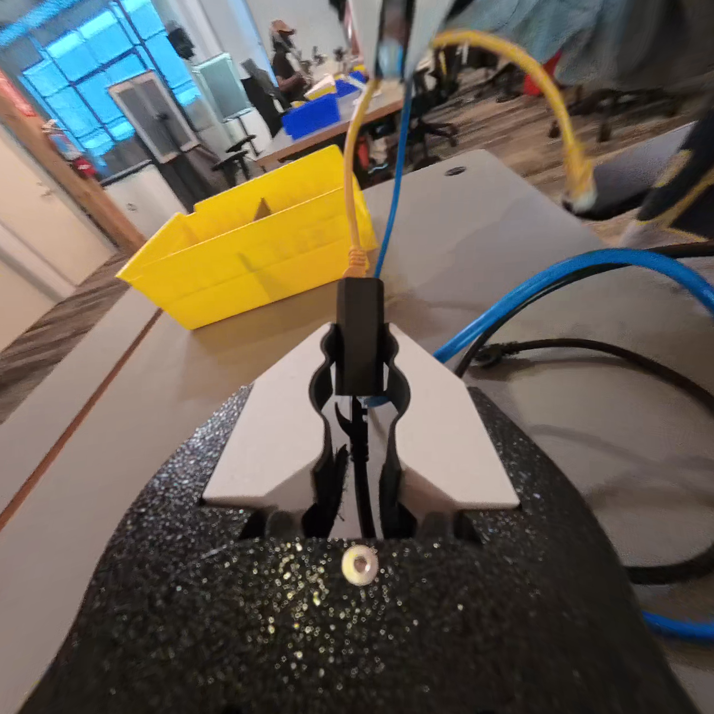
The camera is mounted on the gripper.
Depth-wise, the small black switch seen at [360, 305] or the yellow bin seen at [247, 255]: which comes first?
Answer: small black switch
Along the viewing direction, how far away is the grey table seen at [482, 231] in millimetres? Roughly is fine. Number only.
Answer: 352
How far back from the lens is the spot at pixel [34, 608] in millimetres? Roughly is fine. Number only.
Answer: 209
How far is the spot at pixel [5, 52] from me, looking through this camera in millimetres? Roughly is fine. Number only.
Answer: 3340
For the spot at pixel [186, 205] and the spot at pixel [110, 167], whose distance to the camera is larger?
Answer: spot at pixel [110, 167]
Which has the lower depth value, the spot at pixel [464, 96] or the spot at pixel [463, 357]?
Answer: spot at pixel [463, 357]
